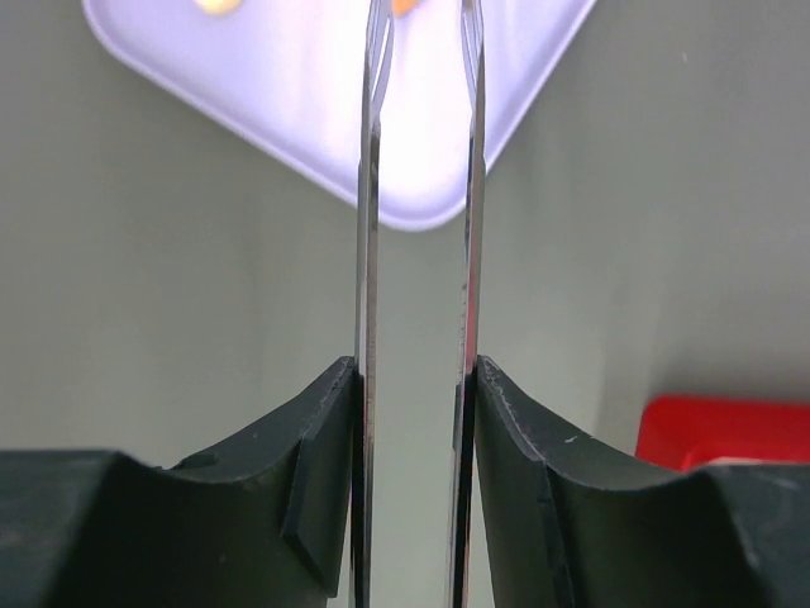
To center on the lilac tray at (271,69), the arm must translate left.
The approach-axis offset between the TCP and the lilac tray is 7 inches.
